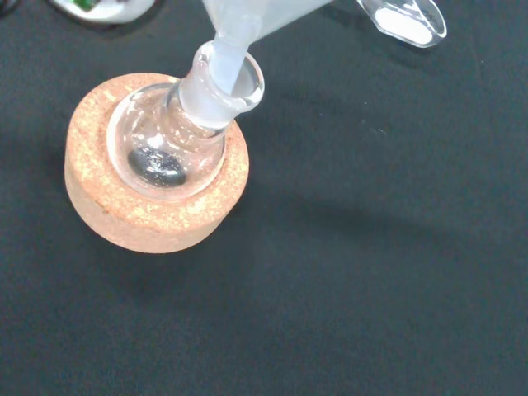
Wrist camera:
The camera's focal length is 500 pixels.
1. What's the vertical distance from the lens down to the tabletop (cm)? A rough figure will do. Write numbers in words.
twenty-two centimetres
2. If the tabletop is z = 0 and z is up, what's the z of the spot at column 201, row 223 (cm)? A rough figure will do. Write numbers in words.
three centimetres
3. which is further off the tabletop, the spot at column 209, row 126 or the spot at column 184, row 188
the spot at column 209, row 126
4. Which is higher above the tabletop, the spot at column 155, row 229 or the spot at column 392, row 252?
the spot at column 155, row 229
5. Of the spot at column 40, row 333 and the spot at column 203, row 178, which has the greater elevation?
the spot at column 203, row 178
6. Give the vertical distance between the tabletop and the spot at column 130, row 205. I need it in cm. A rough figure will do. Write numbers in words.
three centimetres
